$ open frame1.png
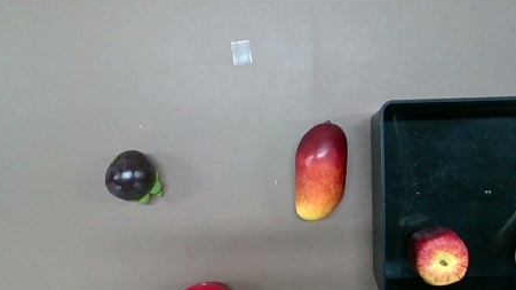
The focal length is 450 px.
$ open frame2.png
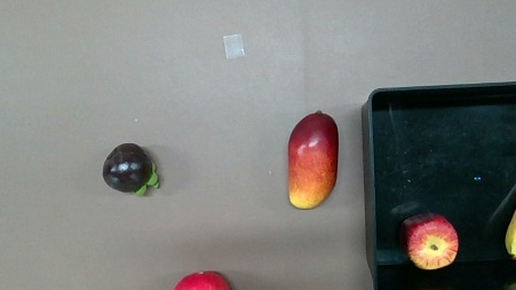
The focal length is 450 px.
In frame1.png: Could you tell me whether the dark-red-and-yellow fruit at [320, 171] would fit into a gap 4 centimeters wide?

no

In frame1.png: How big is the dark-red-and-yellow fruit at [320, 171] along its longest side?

approx. 11.7 centimeters

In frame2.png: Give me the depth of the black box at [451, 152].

approx. 58.7 centimeters

